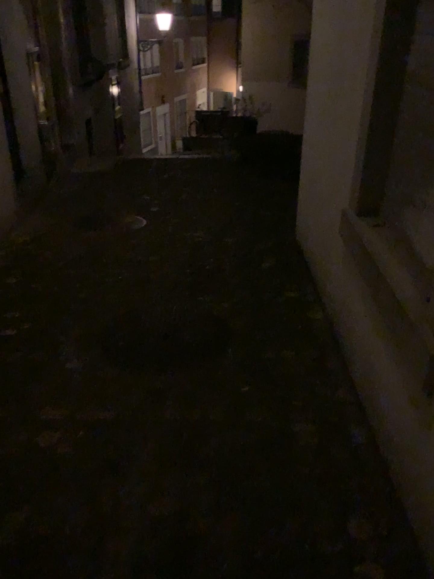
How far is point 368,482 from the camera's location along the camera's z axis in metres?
1.68

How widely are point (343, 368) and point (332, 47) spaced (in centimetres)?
179

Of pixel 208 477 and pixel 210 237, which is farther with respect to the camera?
pixel 210 237

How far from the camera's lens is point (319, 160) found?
3033mm

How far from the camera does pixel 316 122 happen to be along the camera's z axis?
3.03 metres

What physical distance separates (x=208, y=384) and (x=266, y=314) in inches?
29.8

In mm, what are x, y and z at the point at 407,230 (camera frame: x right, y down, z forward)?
(725, -199, 1816)

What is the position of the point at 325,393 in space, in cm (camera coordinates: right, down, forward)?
(49, 50, 215)

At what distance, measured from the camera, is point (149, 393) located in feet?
7.13

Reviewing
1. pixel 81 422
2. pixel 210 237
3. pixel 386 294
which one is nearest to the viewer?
pixel 386 294

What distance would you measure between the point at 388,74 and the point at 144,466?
179 cm

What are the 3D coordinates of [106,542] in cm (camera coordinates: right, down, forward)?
(-34, 79, 146)

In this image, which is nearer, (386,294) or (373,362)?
(386,294)

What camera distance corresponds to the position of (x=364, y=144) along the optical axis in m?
2.08

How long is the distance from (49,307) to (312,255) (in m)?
1.70

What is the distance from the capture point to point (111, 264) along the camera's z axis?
3527mm

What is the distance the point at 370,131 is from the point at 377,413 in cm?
117

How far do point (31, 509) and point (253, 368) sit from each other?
1.15 metres

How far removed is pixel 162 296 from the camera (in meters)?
3.06

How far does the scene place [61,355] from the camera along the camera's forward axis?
245 centimetres

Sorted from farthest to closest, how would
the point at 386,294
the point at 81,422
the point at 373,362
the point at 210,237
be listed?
the point at 210,237
the point at 81,422
the point at 373,362
the point at 386,294

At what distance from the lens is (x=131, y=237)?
4.14 metres
